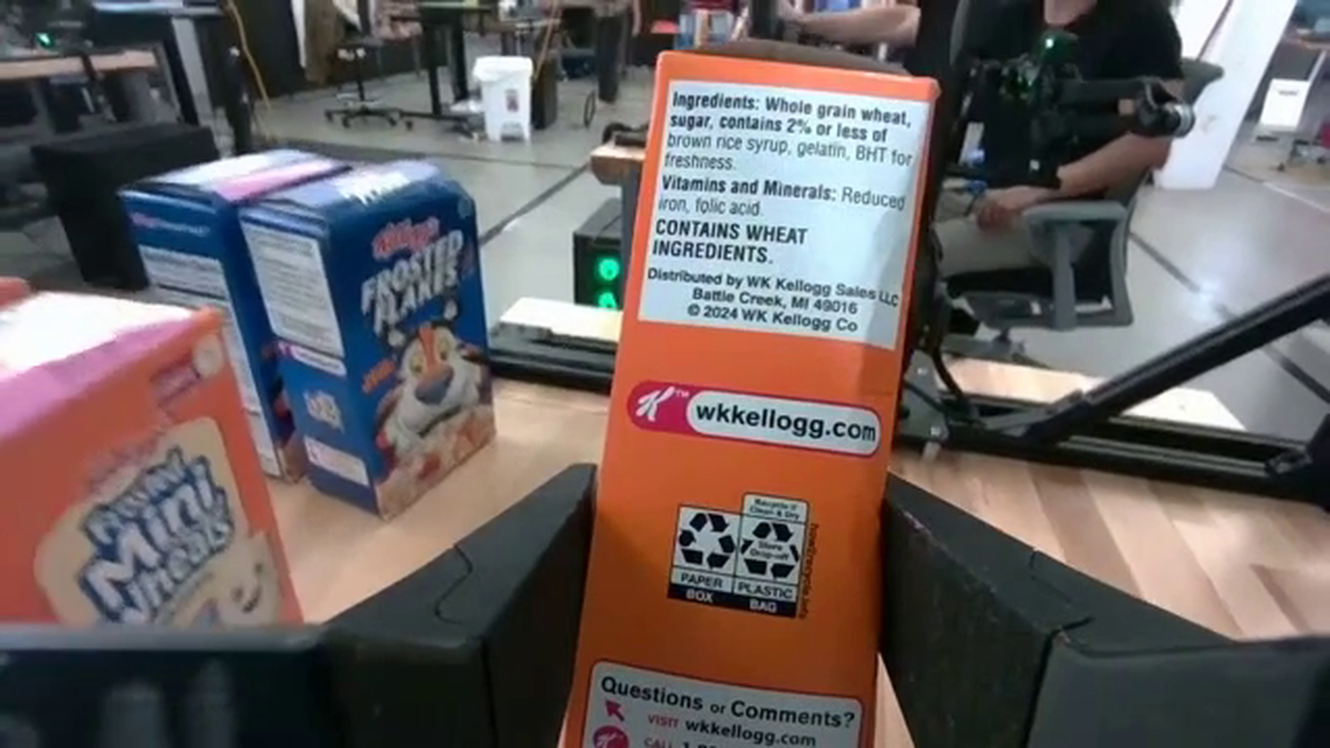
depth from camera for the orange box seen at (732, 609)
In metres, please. 0.089 metres
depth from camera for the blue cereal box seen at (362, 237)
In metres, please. 0.225 metres
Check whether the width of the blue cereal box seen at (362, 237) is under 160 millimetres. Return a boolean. true
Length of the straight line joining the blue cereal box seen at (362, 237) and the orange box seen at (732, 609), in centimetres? 19.3 centimetres
